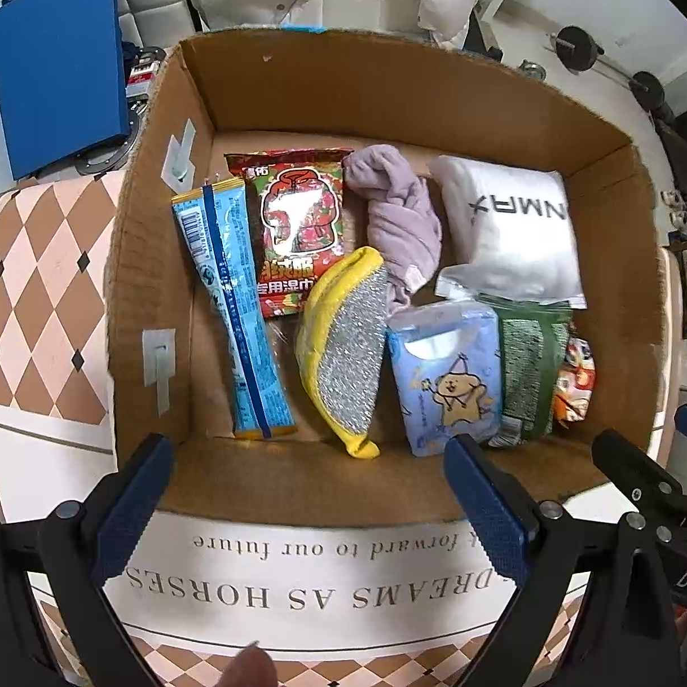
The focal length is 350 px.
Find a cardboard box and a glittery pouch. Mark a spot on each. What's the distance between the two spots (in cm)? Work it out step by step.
Cardboard box: at (249, 89), depth ≈ 18.6 cm
Glittery pouch: at (340, 339), depth ≈ 19.2 cm
Gap across the image ≈ 17.6 cm
Depth gap = 19.2 - 18.6 = 0.6 cm
Straight-line distance = sqrt(gap across the image^2 + depth gap^2) = sqrt(17.6^2 + 0.6^2) = 17.6 cm
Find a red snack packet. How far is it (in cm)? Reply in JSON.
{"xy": [296, 184], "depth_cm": 20.4}
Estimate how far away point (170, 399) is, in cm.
20.5
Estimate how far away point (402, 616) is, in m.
0.26
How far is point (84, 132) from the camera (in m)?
0.48
